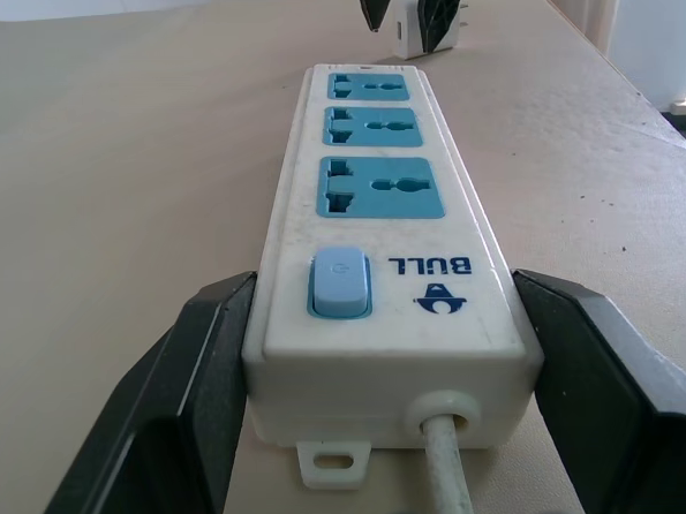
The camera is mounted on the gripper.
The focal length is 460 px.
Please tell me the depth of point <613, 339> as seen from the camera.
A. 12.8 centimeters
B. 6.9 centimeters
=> B.
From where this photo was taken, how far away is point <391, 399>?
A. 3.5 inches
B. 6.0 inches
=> A.
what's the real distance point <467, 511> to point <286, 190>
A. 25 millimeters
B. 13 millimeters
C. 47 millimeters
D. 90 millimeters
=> D.
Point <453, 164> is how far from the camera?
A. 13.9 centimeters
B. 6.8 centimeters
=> A.
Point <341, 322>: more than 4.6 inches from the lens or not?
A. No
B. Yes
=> A.
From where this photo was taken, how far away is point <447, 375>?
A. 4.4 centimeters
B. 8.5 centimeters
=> B.
